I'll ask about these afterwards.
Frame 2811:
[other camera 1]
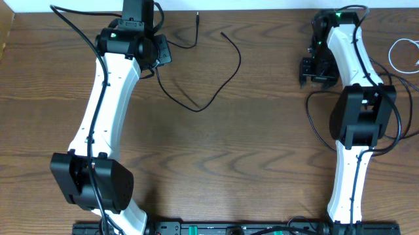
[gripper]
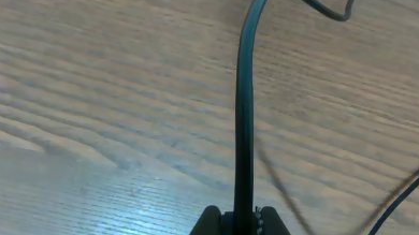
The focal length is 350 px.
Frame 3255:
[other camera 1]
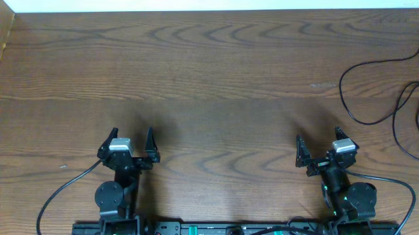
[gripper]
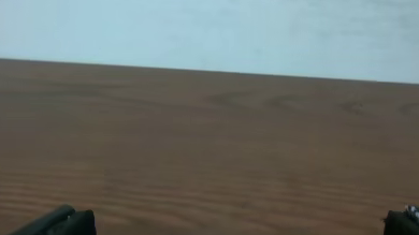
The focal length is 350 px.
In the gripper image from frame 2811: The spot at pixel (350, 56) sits 30 cm from the camera.
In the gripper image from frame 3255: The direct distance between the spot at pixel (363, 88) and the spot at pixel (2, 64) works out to 63 cm.
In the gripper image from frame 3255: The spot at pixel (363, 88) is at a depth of 59 cm.
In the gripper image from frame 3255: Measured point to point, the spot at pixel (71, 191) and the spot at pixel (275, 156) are 23 cm apart.
